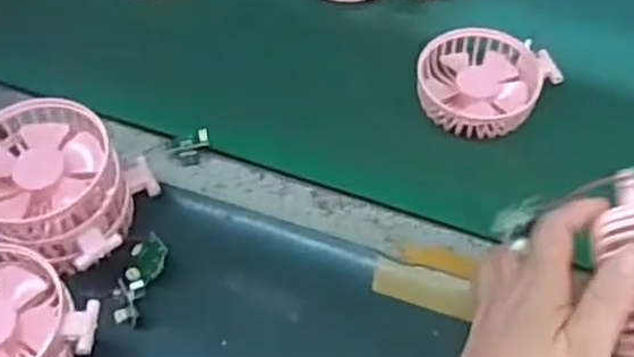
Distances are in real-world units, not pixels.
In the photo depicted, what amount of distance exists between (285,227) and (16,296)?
0.563ft

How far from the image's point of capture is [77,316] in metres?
0.434

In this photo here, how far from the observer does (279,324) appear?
484 millimetres

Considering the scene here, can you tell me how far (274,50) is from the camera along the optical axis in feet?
2.330

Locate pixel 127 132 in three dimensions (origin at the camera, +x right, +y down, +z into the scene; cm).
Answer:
(-13.8, -3.3, 55.6)

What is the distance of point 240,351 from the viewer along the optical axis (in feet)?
1.569

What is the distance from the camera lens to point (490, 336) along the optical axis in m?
0.358

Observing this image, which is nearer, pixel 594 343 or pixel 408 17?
pixel 594 343

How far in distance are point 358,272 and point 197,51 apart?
0.931ft

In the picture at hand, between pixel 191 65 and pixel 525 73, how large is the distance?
0.927ft

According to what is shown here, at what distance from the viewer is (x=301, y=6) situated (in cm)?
71.9

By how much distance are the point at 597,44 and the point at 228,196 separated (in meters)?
0.427

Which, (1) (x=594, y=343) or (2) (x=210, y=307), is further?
(2) (x=210, y=307)

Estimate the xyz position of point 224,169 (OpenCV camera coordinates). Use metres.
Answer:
(-0.065, -0.006, 0.542)

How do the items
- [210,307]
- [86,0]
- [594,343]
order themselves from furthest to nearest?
[86,0] → [210,307] → [594,343]

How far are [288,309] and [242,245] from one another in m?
0.051

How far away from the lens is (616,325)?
0.346 meters

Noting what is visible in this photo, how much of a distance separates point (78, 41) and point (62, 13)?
3.6cm

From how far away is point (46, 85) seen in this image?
584 mm

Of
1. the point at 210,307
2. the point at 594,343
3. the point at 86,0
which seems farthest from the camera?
the point at 86,0

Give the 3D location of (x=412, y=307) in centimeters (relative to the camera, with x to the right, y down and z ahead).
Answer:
(6.0, 8.1, 48.2)

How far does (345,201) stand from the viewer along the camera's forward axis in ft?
1.738
